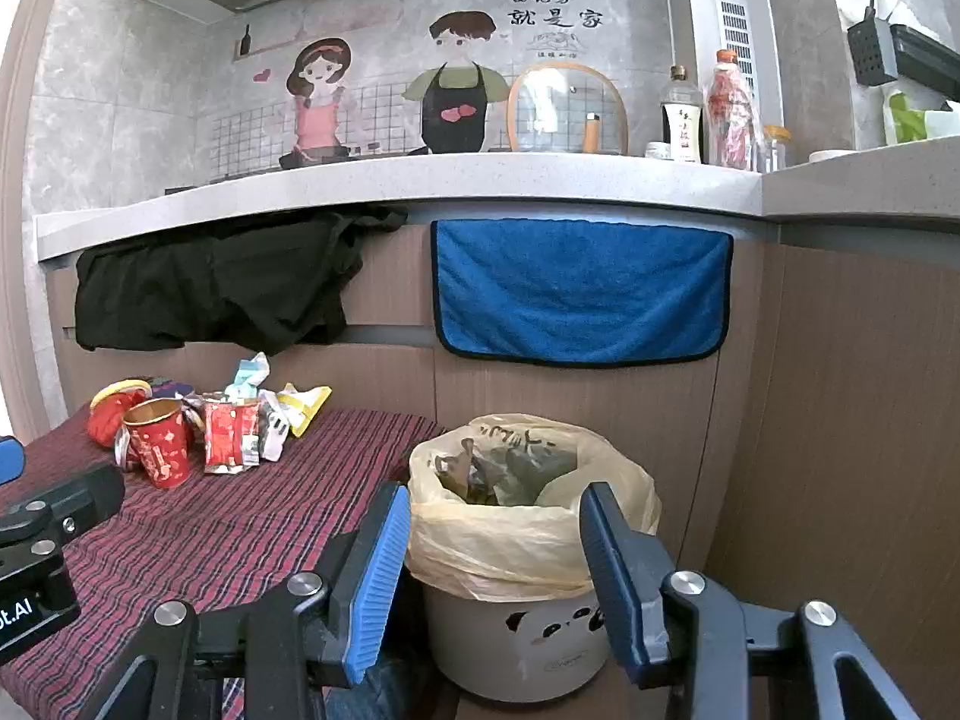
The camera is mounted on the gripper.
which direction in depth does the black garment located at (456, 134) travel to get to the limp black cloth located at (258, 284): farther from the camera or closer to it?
Closer
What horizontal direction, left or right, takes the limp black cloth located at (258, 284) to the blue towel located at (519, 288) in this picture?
Right
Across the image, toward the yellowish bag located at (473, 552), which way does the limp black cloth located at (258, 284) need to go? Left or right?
Right
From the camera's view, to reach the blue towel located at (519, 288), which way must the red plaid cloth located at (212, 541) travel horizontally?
Right
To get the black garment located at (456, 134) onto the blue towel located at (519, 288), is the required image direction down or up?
Down
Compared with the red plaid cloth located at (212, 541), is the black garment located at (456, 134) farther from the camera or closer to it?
Farther
